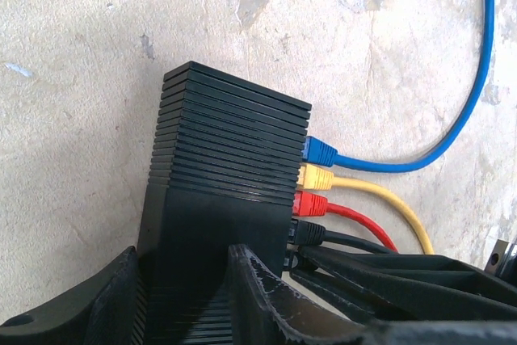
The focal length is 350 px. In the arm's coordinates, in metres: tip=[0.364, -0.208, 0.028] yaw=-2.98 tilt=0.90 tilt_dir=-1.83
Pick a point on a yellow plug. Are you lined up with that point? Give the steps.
Yellow plug: at (316, 178)
Spot straight below the gripper: (190, 250)
Gap right in the image ≈ 0.074 m
Gap up in the image ≈ 0.031 m
Image right, in the arm's axes = (cos(yaw), sin(yaw)) = (cos(-2.98), sin(-2.98)) = (-0.987, -0.161)
Image up, in the arm's axes = (-sin(yaw), cos(yaw)) = (0.161, -0.987)
Move = gap right × image right + gap up × image up = 0.074 × (-0.987, -0.161) + 0.031 × (0.161, -0.987) = (-0.068, -0.043) m
Goal = tip + move = (0.364, -0.208) + (-0.068, -0.043) = (0.296, -0.251) m
Distance to move = √((-0.068)² + (-0.043)²) = 0.080 m
Lined up (within 0.02 m)? 0.080 ≥ 0.02, so no
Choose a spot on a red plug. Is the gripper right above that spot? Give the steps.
Red plug: at (309, 203)
Spot straight below the gripper: (190, 250)
Gap right in the image ≈ 0.070 m
Gap up in the image ≈ 0.018 m
Image right, in the arm's axes = (cos(yaw), sin(yaw)) = (cos(-2.98), sin(-2.98)) = (-0.987, -0.161)
Image up, in the arm's axes = (-sin(yaw), cos(yaw)) = (0.161, -0.987)
Move = gap right × image right + gap up × image up = 0.070 × (-0.987, -0.161) + 0.018 × (0.161, -0.987) = (-0.066, -0.029) m
Goal = tip + move = (0.364, -0.208) + (-0.066, -0.029) = (0.298, -0.237) m
Distance to move = √((-0.066)² + (-0.029)²) = 0.072 m
Lined up (within 0.02 m)? 0.072 ≥ 0.02, so no
